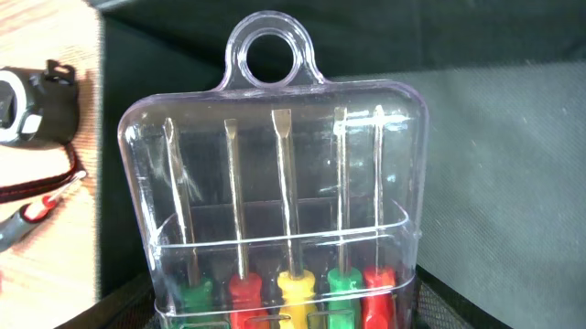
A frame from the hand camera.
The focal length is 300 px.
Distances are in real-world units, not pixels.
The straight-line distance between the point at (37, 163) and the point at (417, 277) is 11.3 inches.
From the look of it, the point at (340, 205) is 2.7 inches from the camera.
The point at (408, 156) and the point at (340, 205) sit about 0.7 inches from each other.
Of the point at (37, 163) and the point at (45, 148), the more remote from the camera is the point at (37, 163).
